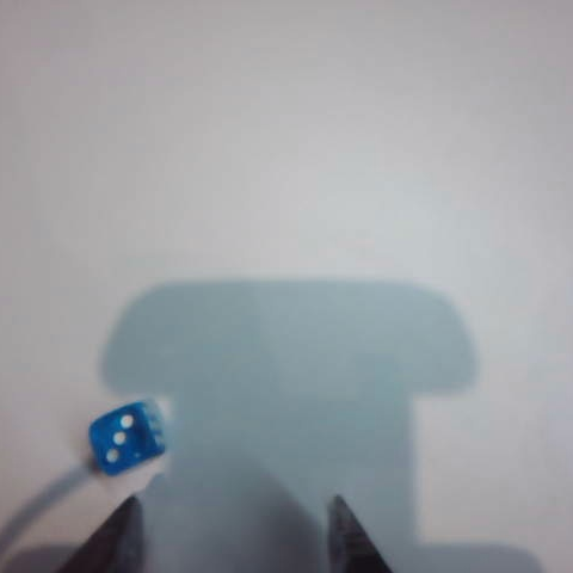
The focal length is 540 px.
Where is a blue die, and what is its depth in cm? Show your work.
Position in the image: (127, 436)
Opposite edges: (115, 409), (139, 463)
Apparent size = √((139 − 115)² + (463 − 409)²) = 59 px
Real size ≈ 1.2 cm
Depth = focal length × real size ÷ apparent size = 540 × 1.2 ÷ 59 = 11.0 cm
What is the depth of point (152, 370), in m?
0.125
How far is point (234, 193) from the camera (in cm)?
13.8
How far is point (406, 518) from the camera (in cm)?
11.6
